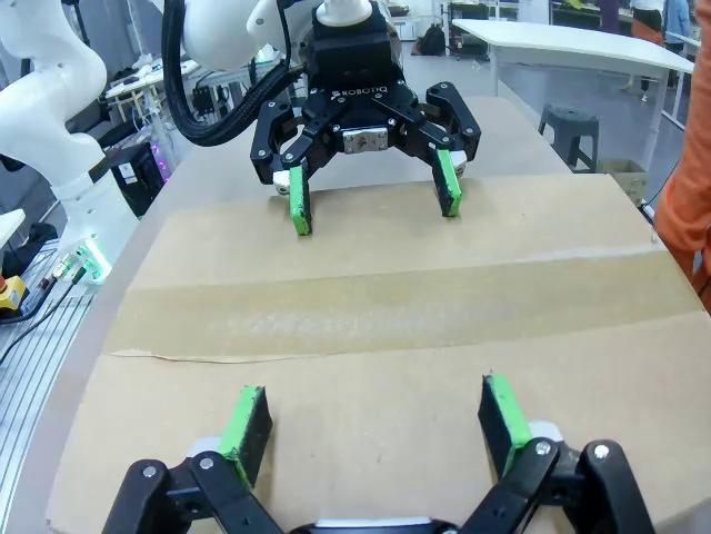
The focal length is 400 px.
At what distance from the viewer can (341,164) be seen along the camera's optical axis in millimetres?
540

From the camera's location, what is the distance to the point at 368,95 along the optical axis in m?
0.27

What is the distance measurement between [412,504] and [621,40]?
2.02 meters

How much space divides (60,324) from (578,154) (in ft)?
7.53

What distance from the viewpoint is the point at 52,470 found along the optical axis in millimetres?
241

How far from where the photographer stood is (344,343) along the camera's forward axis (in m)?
0.18

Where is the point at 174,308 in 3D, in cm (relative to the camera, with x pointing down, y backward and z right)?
(1.7, -19.9, -9.7)

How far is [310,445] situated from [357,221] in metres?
0.15

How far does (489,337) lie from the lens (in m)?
0.17

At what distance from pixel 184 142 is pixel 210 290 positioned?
6.963 ft

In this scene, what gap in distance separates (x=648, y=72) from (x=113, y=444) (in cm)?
177.9

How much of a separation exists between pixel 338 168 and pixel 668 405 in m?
0.48

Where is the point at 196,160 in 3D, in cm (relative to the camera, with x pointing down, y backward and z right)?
(-19.5, -62.3, -27.3)

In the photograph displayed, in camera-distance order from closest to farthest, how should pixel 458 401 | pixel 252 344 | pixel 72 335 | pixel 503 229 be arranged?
pixel 458 401 → pixel 252 344 → pixel 503 229 → pixel 72 335

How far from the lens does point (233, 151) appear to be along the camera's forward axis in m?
0.62

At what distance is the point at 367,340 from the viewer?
18.5 cm

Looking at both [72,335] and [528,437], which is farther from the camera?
[72,335]

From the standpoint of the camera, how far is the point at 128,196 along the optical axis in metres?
1.82

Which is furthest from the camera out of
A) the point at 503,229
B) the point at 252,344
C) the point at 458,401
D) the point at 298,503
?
the point at 503,229

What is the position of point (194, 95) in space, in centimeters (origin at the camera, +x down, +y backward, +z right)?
(-92.6, -179.4, -83.2)

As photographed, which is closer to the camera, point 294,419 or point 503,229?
point 294,419

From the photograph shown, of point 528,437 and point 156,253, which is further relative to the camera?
point 156,253

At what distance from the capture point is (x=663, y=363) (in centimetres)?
14.0
